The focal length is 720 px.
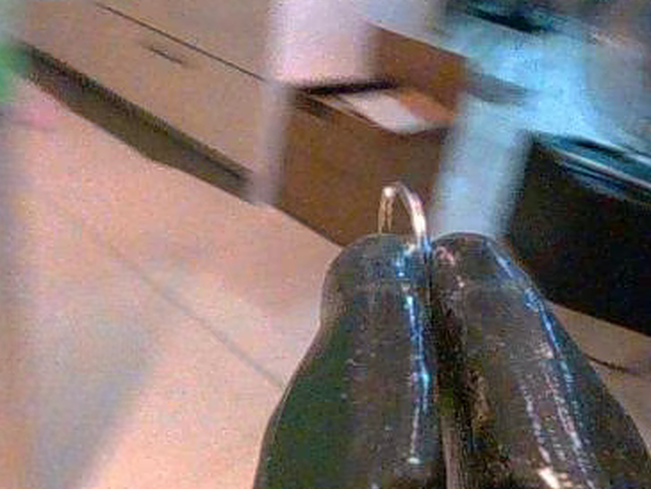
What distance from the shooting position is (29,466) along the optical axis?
828 mm

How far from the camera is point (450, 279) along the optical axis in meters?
0.082

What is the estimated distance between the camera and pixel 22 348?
2.491 feet

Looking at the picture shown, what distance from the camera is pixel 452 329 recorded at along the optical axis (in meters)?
0.075

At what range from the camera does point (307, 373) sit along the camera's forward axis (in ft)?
0.227

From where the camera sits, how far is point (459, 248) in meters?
0.088

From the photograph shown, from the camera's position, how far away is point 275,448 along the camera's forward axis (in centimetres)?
6.4

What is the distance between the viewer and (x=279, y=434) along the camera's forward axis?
0.065 m

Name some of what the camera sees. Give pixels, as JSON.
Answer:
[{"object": "thin silver key ring", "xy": [403, 209]}]
